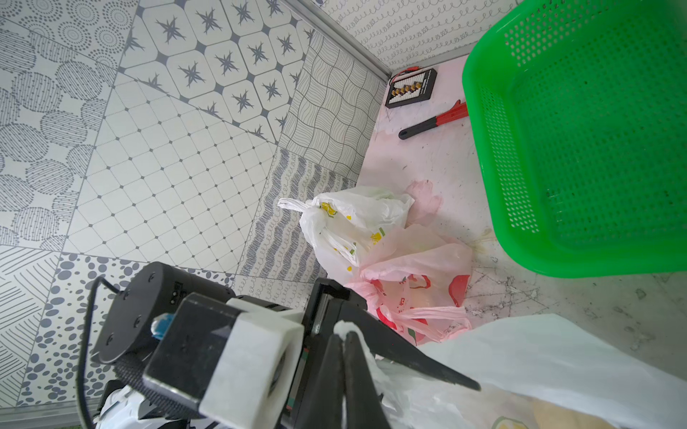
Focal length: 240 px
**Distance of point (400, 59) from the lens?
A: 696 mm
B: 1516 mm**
A

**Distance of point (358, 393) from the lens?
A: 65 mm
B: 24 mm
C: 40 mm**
A

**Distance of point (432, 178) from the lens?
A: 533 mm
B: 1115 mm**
A

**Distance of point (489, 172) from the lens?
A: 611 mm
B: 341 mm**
B

